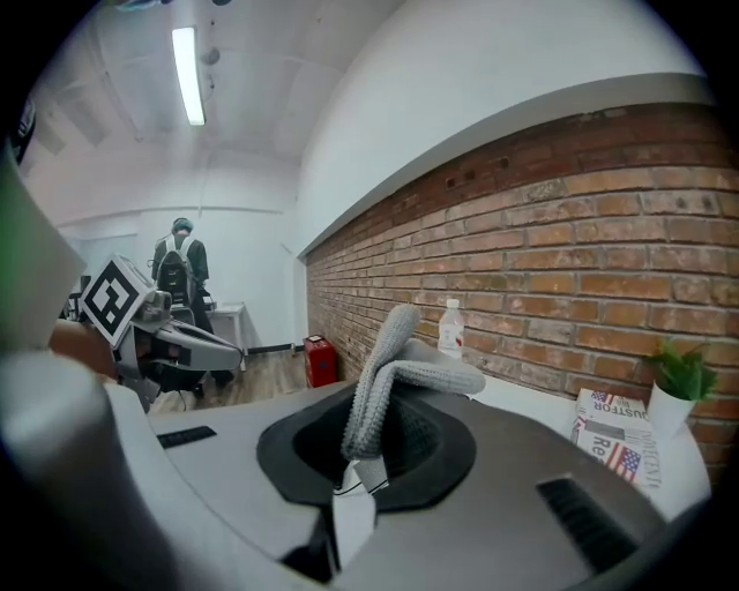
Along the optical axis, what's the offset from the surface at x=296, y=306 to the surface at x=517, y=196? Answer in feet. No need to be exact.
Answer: -7
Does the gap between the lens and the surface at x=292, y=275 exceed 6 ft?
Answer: Yes.
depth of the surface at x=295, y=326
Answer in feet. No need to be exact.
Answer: 8
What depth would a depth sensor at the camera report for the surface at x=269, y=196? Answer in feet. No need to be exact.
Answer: 7
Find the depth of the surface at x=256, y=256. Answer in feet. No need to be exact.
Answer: 7
